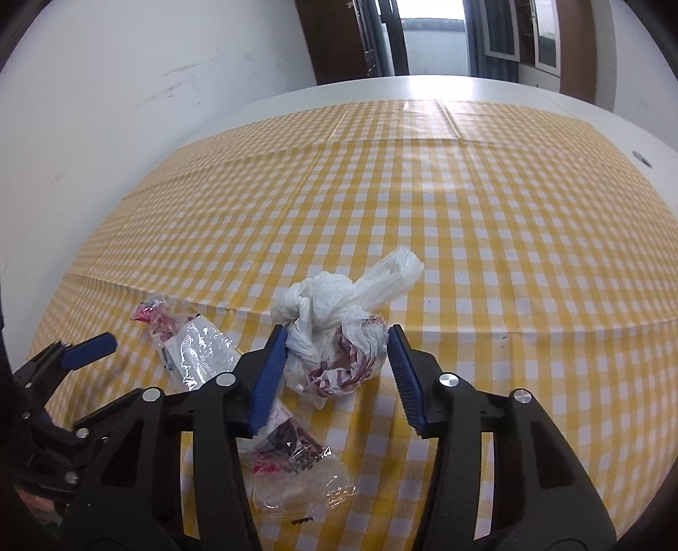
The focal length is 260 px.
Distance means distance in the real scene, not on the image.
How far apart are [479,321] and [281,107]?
2.406ft

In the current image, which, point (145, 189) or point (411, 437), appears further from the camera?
point (145, 189)

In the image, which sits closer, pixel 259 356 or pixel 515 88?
pixel 259 356

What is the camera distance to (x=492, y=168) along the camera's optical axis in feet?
0.790

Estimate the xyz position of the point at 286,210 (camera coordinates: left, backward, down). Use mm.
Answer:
(50, -258, -60)

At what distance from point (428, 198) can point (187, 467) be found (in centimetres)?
28.6

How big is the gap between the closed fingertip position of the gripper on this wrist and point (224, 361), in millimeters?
75

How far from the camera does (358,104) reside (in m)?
0.480

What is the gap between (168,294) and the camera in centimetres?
21.5

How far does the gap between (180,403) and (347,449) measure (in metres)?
0.088

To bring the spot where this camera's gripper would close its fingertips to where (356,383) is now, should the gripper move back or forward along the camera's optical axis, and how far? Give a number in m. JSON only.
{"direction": "back", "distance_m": 0.019}

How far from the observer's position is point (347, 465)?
0.343 feet

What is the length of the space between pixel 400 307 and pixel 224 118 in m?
0.953

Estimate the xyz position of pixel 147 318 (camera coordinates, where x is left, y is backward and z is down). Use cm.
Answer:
(15.6, -17.2, 4.1)

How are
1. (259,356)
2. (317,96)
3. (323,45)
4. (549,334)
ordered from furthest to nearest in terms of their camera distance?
(323,45)
(317,96)
(549,334)
(259,356)

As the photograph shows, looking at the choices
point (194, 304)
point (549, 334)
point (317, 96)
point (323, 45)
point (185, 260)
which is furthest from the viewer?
point (323, 45)

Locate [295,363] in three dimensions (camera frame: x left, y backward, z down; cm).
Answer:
(1.9, -11.3, 4.4)

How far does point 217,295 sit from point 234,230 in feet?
0.276

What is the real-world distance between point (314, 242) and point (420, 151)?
18.7 cm

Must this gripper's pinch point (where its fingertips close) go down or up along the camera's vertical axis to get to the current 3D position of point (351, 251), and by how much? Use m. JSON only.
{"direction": "up", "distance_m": 0.050}

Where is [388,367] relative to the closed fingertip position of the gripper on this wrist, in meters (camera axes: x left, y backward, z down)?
(-0.028, -0.007, 0.018)

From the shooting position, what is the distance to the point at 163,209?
1.166ft

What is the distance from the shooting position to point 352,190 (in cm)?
25.7

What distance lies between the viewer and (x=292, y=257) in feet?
0.690

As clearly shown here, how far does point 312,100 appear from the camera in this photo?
1.946 ft

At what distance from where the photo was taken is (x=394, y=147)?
306 mm

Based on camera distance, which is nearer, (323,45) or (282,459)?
(282,459)
